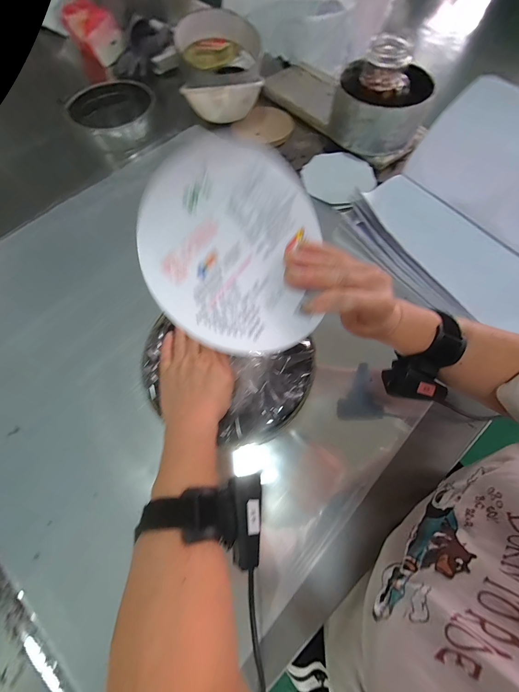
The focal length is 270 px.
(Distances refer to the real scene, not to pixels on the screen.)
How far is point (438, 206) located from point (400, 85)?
0.713ft

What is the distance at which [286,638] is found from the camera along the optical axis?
295 mm

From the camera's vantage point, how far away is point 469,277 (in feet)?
1.688

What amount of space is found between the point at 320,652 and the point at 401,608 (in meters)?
0.270

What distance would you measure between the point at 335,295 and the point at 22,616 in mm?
475

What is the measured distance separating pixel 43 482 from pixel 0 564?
0.296ft

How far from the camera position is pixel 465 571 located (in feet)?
0.571

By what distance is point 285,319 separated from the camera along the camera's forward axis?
0.713 feet

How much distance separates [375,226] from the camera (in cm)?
46.0

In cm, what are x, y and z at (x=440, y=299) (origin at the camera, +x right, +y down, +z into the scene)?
(28.8, -7.4, 43.0)

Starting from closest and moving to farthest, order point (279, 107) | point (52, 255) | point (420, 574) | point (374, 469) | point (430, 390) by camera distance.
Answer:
point (420, 574) → point (430, 390) → point (374, 469) → point (52, 255) → point (279, 107)

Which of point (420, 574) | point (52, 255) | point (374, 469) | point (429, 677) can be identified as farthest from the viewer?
point (52, 255)

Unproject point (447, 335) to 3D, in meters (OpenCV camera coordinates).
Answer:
(0.192, -0.011, 0.276)

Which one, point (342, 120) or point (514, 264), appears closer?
point (514, 264)

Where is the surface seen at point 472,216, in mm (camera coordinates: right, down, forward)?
(387, -235, 492)

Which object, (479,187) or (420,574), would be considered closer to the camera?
(420,574)

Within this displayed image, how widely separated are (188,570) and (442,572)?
16.9 cm

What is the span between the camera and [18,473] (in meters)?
0.349

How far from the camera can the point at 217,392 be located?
27.9cm

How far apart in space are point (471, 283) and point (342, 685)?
62.6 cm

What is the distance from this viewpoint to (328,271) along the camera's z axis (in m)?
0.228

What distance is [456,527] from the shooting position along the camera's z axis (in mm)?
209

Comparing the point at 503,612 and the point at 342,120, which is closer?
the point at 503,612
